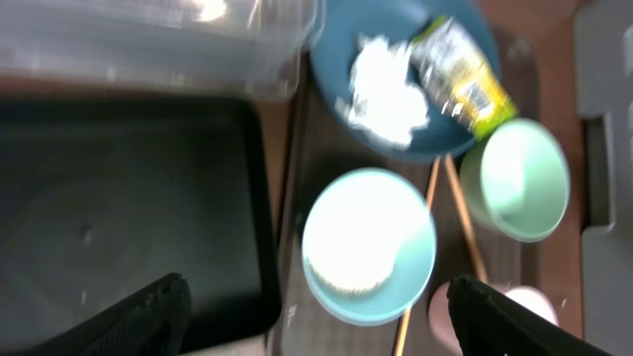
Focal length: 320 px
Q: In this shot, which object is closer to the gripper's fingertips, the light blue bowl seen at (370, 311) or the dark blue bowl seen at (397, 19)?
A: light blue bowl
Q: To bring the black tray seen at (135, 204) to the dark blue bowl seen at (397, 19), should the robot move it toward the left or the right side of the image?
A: right
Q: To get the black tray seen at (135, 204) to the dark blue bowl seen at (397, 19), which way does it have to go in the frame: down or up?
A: up
